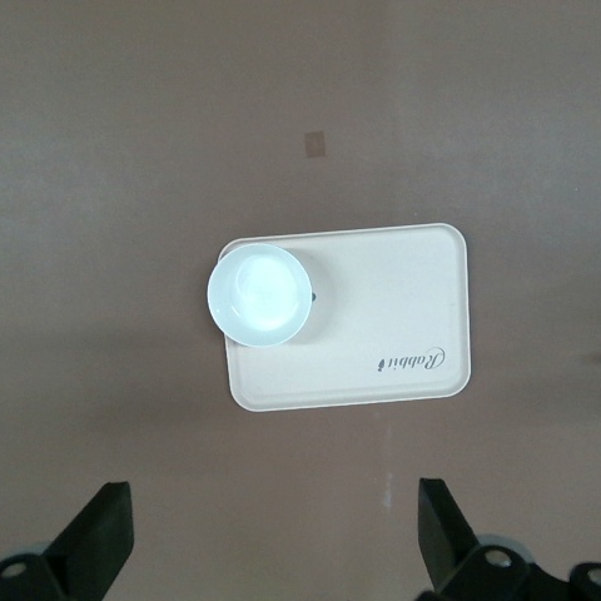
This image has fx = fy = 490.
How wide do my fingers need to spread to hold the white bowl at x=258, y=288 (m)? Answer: 0.118m.
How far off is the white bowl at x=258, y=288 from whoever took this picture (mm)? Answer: 588mm.
